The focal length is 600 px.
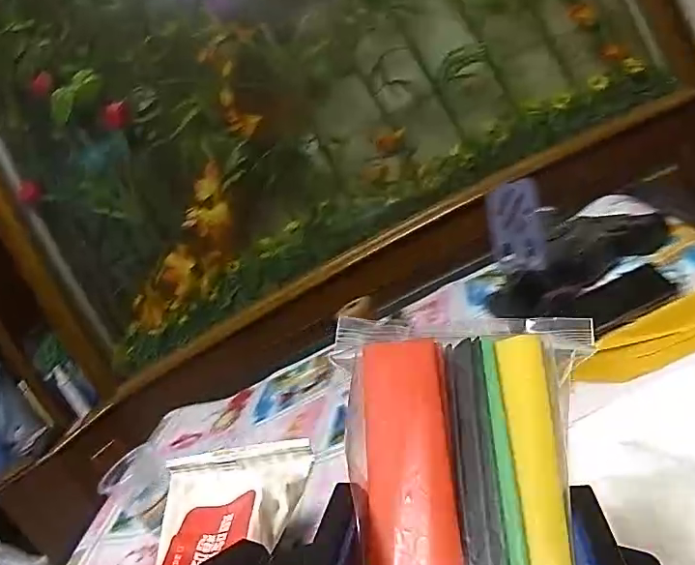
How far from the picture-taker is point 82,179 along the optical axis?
158.8cm

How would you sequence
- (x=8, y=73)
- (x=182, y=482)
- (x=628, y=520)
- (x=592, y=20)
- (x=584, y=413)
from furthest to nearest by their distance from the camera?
(x=8, y=73), (x=592, y=20), (x=584, y=413), (x=182, y=482), (x=628, y=520)

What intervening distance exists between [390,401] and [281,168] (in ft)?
4.743

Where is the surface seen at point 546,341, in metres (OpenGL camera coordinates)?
(0.047, -0.014, -0.135)

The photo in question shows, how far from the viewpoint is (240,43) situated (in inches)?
56.19

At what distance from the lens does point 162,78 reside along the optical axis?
1468mm

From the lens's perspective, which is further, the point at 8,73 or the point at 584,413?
the point at 8,73

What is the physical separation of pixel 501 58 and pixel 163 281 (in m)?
1.077

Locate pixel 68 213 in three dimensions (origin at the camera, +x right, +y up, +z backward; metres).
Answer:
(-0.839, 0.218, -1.628)

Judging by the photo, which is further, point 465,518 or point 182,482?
point 182,482

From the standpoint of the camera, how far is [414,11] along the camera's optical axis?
139.4 centimetres

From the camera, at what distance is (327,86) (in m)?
1.459

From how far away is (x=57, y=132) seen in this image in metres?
1.551

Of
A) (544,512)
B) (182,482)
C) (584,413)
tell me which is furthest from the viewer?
(584,413)

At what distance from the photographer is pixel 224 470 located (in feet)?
0.805

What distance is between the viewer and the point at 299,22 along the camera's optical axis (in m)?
1.409

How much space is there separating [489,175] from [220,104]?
27.97 inches

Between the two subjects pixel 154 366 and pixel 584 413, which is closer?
pixel 584 413

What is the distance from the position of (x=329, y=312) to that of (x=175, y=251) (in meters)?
0.469

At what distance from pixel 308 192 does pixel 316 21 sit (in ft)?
1.460

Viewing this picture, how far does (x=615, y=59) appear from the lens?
1320 millimetres

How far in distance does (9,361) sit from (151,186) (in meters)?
0.779

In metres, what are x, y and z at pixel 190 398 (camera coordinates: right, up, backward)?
(-0.448, -0.313, -1.615)
